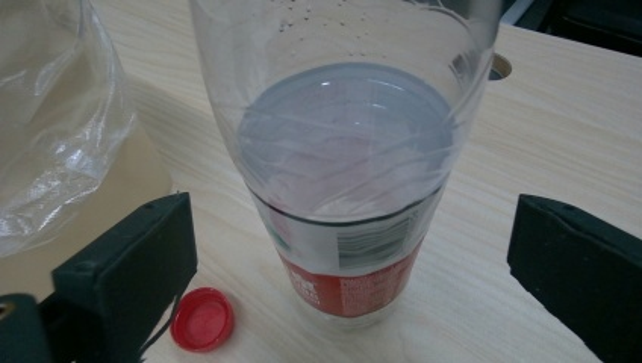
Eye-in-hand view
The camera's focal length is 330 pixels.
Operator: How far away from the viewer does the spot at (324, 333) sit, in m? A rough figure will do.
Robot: Seen from the camera, the spot at (324, 333) lies at a depth of 0.18 meters.
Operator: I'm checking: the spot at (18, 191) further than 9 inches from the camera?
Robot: No.
